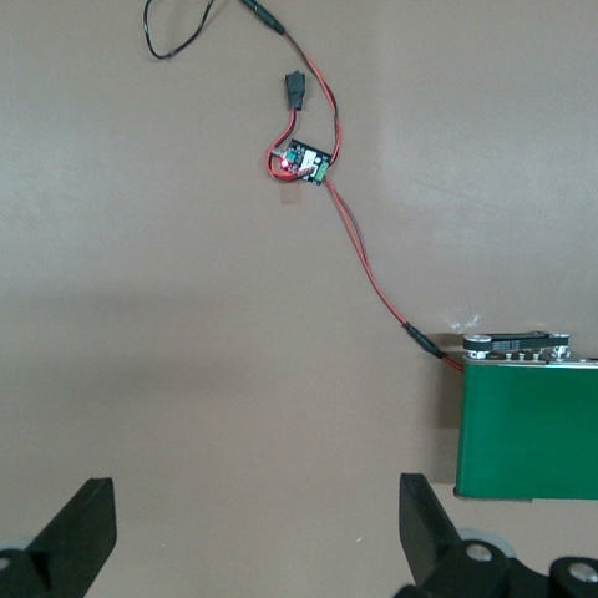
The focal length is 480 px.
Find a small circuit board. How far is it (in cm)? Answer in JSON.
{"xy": [304, 158], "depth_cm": 52.9}
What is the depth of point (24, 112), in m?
0.538
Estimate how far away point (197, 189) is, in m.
0.547
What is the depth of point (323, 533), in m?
0.607
